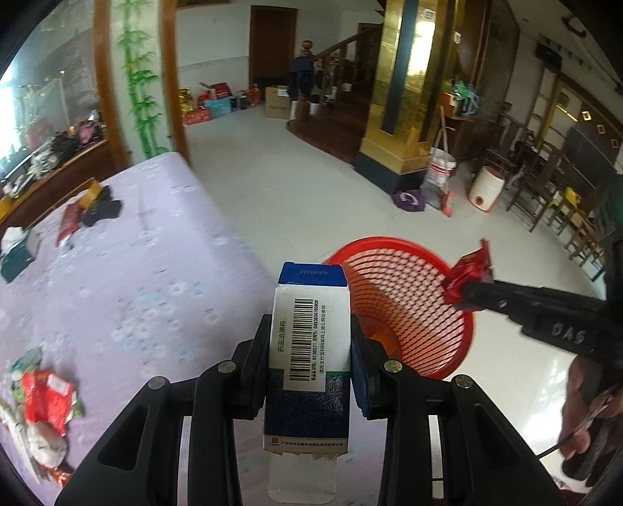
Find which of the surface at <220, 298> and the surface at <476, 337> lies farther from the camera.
The surface at <476, 337>
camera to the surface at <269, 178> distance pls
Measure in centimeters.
About 188.6 centimeters
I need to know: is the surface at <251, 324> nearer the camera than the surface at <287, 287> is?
No
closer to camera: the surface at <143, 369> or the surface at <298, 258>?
The surface at <143, 369>
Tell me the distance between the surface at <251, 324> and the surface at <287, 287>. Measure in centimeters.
About 17.2 centimeters
